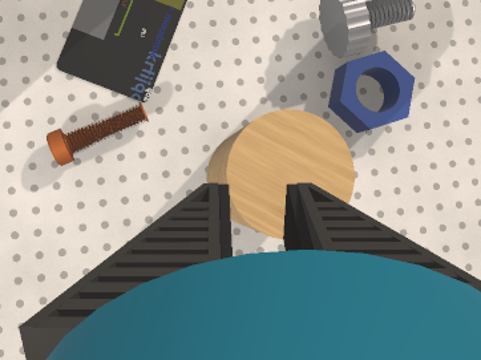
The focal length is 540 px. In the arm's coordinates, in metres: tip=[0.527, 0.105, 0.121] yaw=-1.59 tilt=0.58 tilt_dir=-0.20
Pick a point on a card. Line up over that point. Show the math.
Card: pixel (128, 17)
Where the gripper would land: (196, 198)
Error right in the picture ~ -0.038 m
Error up in the picture ~ 0.101 m
Picture right, in the arm's axes = (cos(yaw), sin(yaw)) = (cos(-1.59), sin(-1.59)) = (-0.019, -1.000)
Picture up, in the arm's axes = (-sin(yaw), cos(yaw)) = (1.000, -0.019)
Move = error right * picture right + error up * picture up = -0.038 * (-0.019, -1.000) + 0.101 * (1.000, -0.019) = (0.102, 0.036) m
Target = tip + move = (0.527, 0.105) + (0.102, 0.036) = (0.629, 0.141) m
Distance to move = sqrt(0.102**2 + 0.036**2) = 0.108 m
Lined up before the move (within 0.02 m)? 0.108 >= 0.02, so no
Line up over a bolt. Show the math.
Bolt: pixel (92, 133)
Where the gripper would land: (196, 198)
Error right in the picture ~ -0.055 m
Error up in the picture ~ 0.034 m
Picture right, in the arm's axes = (cos(yaw), sin(yaw)) = (cos(-1.59), sin(-1.59)) = (-0.019, -1.000)
Picture up, in the arm's axes = (-sin(yaw), cos(yaw)) = (1.000, -0.019)
Move = error right * picture right + error up * picture up = -0.055 * (-0.019, -1.000) + 0.034 * (1.000, -0.019) = (0.035, 0.054) m
Target = tip + move = (0.527, 0.105) + (0.035, 0.054) = (0.562, 0.159) m
Distance to move = sqrt(0.035**2 + 0.054**2) = 0.064 m
Lined up before the move (within 0.02 m)? 0.064 >= 0.02, so no
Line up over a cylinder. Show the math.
Cylinder: pixel (279, 162)
Where the gripper would land: (196, 198)
Error right in the picture ~ 0.028 m
Error up in the picture ~ 0.017 m
Picture right, in the arm's axes = (cos(yaw), sin(yaw)) = (cos(-1.59), sin(-1.59)) = (-0.019, -1.000)
Picture up, in the arm's axes = (-sin(yaw), cos(yaw)) = (1.000, -0.019)
Move = error right * picture right + error up * picture up = 0.028 * (-0.019, -1.000) + 0.017 * (1.000, -0.019) = (0.016, -0.028) m
Target = tip + move = (0.527, 0.105) + (0.016, -0.028) = (0.543, 0.077) m
Distance to move = sqrt(0.016**2 + (-0.028)**2) = 0.032 m
Lined up before the move (within 0.02 m)? 0.032 >= 0.02, so no
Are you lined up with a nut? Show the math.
Nut: pixel (389, 84)
Where the gripper would land: (196, 198)
Error right in the picture ~ 0.108 m
Error up in the picture ~ 0.063 m
Picture right, in the arm's axes = (cos(yaw), sin(yaw)) = (cos(-1.59), sin(-1.59)) = (-0.019, -1.000)
Picture up, in the arm's axes = (-sin(yaw), cos(yaw)) = (1.000, -0.019)
Move = error right * picture right + error up * picture up = 0.108 * (-0.019, -1.000) + 0.063 * (1.000, -0.019) = (0.061, -0.109) m
Target = tip + move = (0.527, 0.105) + (0.061, -0.109) = (0.588, -0.004) m
Distance to move = sqrt(0.061**2 + (-0.109)**2) = 0.125 m
Lined up (within 0.02 m)? 0.125 >= 0.02, so no
